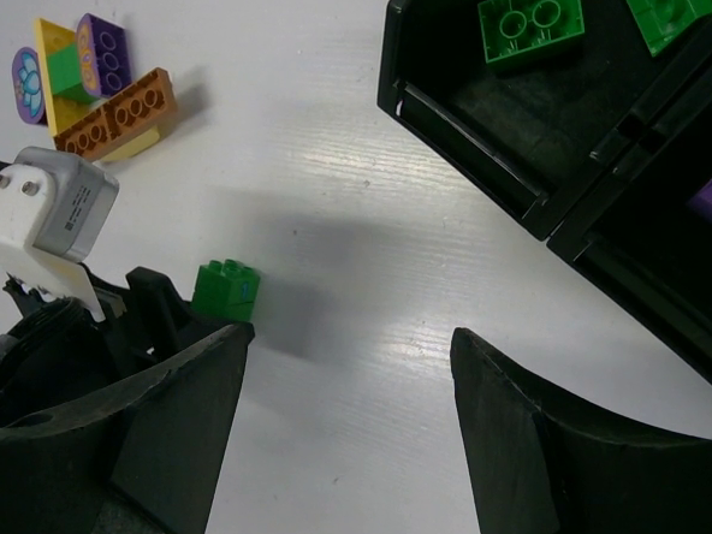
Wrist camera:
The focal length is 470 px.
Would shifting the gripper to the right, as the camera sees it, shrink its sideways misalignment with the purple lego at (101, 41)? no
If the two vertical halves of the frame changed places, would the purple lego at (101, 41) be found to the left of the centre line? no
